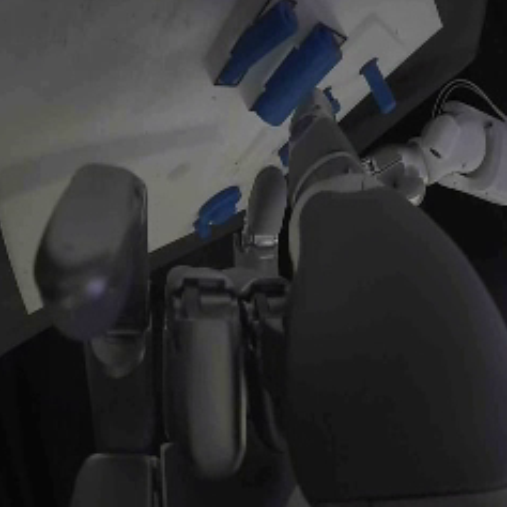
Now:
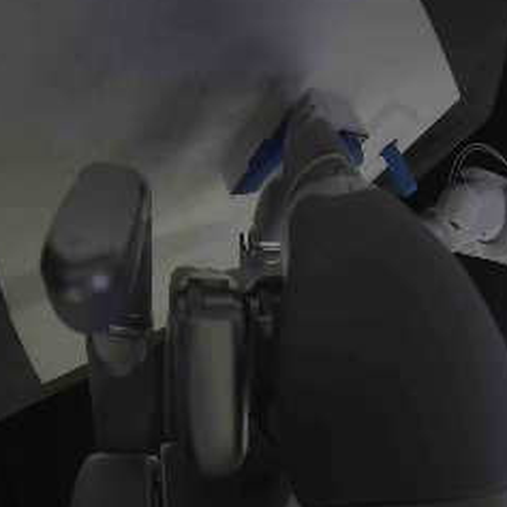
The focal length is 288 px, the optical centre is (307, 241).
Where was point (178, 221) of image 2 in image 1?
[161, 121]
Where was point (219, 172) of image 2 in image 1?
[203, 66]
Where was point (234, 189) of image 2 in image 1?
[217, 79]
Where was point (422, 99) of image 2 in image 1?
[403, 20]
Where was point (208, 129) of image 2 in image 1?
[194, 16]
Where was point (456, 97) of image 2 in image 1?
[438, 26]
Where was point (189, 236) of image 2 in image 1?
[172, 137]
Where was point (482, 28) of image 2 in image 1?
out of view
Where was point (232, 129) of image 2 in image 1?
[216, 19]
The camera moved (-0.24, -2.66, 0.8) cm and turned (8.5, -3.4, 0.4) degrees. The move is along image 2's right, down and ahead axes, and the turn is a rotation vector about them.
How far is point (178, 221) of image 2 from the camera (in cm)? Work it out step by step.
Match in image 1: (161, 121)
Lens distortion: too large to triangulate
Depth by eye ≈ 16.4 cm
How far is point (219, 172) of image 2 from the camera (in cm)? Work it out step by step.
Match in image 1: (203, 66)
Lens distortion: too large to triangulate
Depth by eye ≈ 15.2 cm
